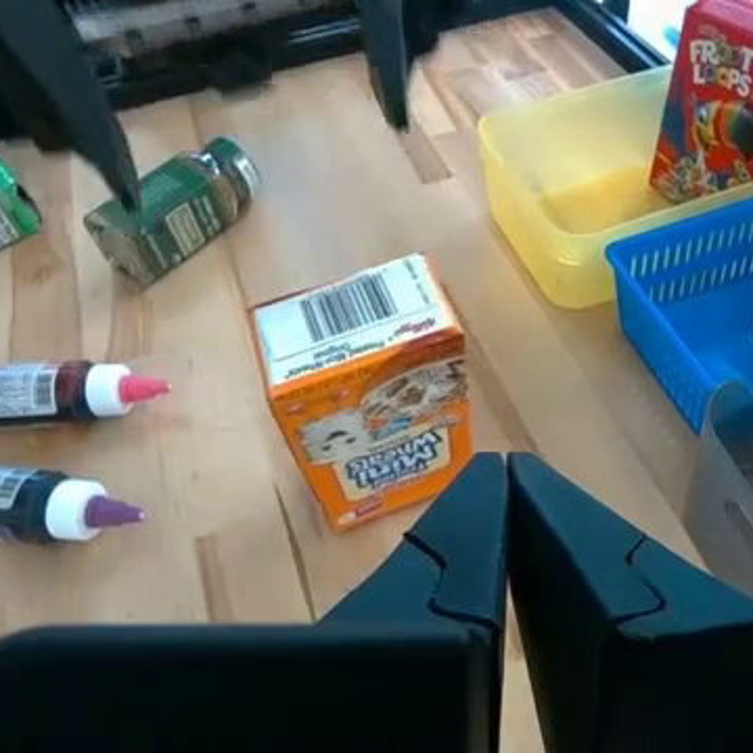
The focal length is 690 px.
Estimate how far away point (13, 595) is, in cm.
31.7
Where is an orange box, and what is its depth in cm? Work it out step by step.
Position in the image: (367, 415)
Edges: (279, 426), (465, 356)
Span in pixels = √((465 - 279)² + (426 - 356)²) = 199 px
True span ≈ 7.0 cm
Distance from the camera = focal length × true span / span in pixels = 690 × 7.0 / 199 = 24.3 cm
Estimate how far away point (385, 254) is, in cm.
44.6
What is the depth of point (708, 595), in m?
0.063
